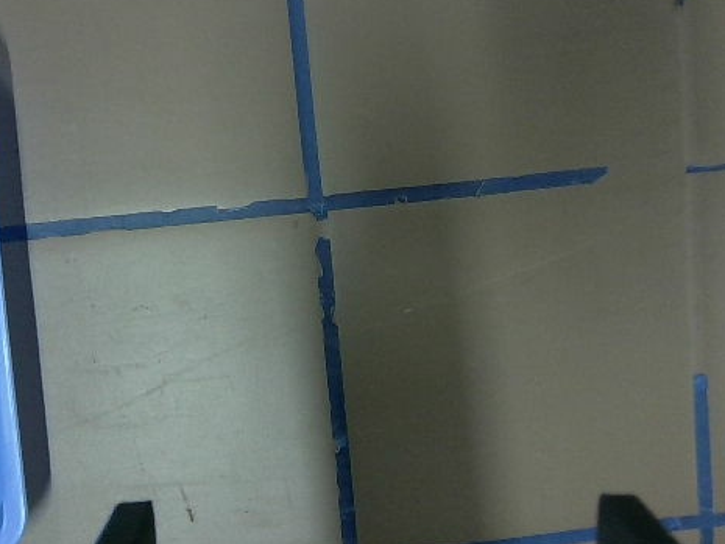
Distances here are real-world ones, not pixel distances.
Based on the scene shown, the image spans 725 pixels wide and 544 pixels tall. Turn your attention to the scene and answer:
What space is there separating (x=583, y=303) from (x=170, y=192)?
275 millimetres

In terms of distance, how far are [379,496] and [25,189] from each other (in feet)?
0.988

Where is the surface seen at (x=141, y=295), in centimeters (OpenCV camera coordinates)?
(-14.0, 1.5, 45.1)

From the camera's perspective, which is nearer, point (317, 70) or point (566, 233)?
point (317, 70)

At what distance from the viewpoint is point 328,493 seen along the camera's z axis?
0.481 meters

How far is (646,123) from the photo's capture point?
47.0 centimetres

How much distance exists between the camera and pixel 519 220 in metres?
0.470

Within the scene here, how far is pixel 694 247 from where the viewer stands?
48.4 cm

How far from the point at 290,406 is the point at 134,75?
231 millimetres

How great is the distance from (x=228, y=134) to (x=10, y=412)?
215mm

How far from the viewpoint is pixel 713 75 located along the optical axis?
470 mm

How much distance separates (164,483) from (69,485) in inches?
2.42

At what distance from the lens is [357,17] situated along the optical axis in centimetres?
44.3

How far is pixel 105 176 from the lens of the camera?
1.442 ft

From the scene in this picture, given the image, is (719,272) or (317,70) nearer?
(317,70)

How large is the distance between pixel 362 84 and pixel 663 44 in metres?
0.191

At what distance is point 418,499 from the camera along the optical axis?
0.488 m

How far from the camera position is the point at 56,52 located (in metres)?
0.427

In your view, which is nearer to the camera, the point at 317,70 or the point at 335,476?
the point at 317,70

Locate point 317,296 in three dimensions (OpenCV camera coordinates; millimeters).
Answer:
(-29, 16, 463)

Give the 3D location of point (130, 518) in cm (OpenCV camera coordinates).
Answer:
(-4.4, 4.6, 13.5)
